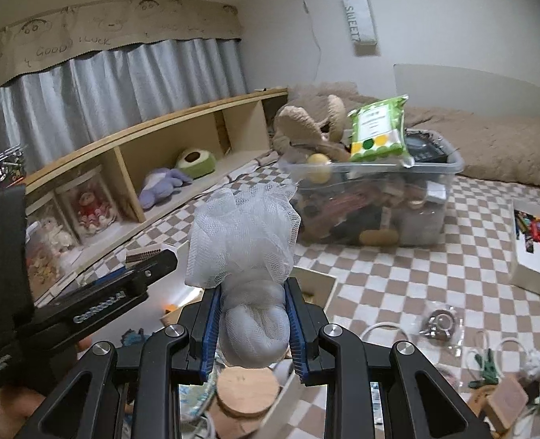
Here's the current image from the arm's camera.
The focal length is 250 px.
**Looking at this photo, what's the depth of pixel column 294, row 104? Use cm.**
106.1 centimetres

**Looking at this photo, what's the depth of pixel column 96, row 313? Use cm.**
9.8 centimetres

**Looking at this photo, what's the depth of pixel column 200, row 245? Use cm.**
10.5 centimetres

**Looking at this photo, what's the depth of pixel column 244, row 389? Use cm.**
21.4 centimetres

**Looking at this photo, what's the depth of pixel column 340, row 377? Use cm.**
5.7 centimetres

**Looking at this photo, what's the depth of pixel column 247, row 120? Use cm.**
111.8 centimetres

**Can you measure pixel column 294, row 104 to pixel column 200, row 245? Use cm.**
111.3 centimetres

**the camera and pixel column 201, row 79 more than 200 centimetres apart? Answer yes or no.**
no

